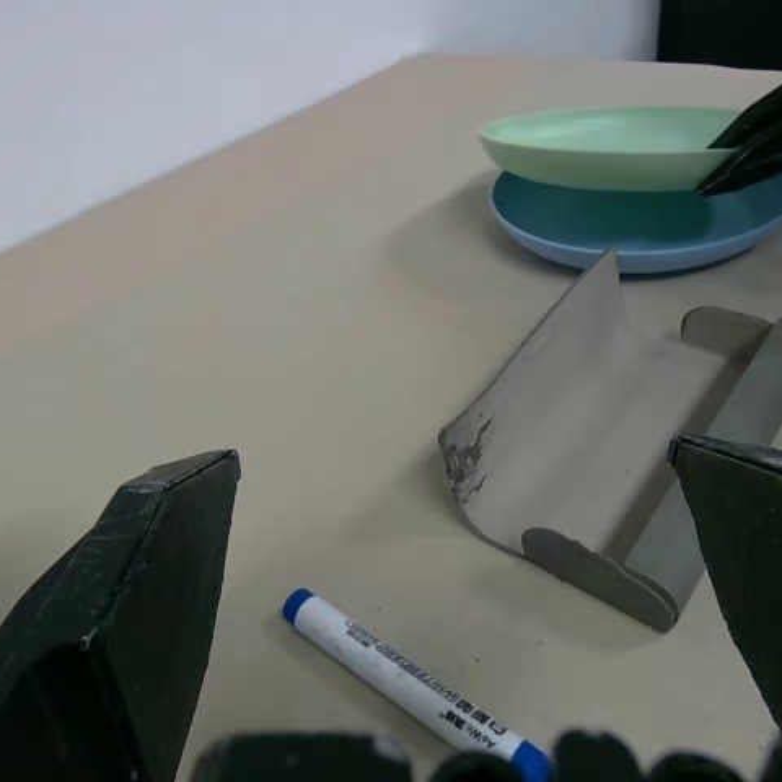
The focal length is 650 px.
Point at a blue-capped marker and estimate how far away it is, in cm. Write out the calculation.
Location: (450, 716)
Opposite edges: (404, 709), (428, 674)
Size in the image = √((428 − 404)² + (709 − 674)²) = 42 px
Actual size ≈ 1.2 cm
Distance from the camera = focal length × actual size ÷ size in the image = 650 × 1.2 ÷ 42 = 18.6 cm
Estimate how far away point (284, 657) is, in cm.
21.7
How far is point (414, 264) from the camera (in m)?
0.407
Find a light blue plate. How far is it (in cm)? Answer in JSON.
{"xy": [755, 212], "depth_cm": 36.6}
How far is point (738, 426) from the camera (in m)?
0.235
